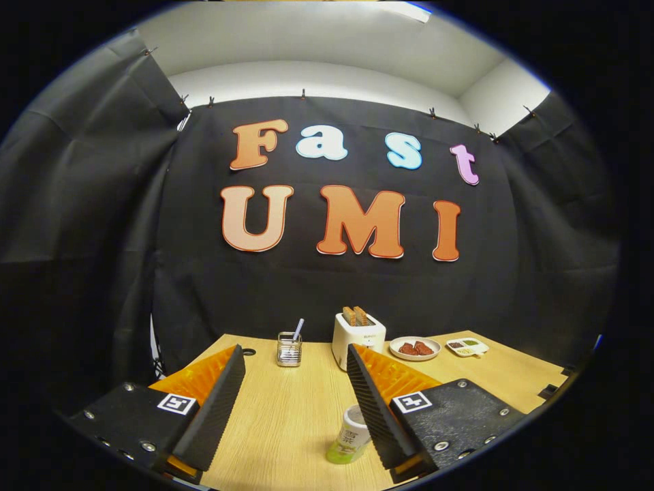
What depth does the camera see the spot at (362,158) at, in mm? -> The spot at (362,158) sits about 888 millimetres away.
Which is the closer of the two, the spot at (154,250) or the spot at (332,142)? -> It looks like the spot at (154,250) is nearer.
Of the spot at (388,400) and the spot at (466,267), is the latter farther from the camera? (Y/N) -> Y
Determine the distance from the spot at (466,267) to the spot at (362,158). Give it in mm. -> About 721 millimetres.
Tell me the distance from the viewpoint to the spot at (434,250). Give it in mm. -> Its depth is about 865 millimetres.
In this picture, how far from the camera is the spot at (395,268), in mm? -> Depth: 837 millimetres.
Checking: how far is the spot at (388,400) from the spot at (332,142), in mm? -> Estimated: 1013 millimetres.
